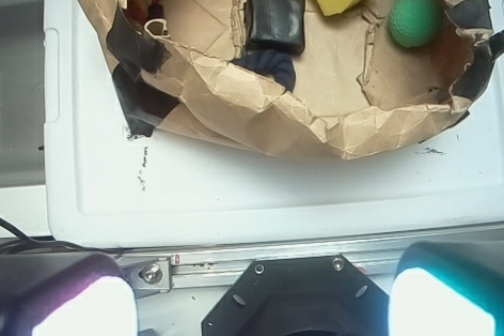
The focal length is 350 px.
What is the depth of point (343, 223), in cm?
29.0
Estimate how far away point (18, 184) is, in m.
0.319
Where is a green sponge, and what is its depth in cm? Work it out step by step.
Pixel: (415, 19)
Opposite edges: (389, 20), (441, 20)
Apparent span = 441 - 389 = 52 px
Real span ≈ 3.9 cm
Distance from the camera = focal length · real span / apparent span = 350 · 3.9 / 52 = 26.2 cm
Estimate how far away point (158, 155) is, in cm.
30.1
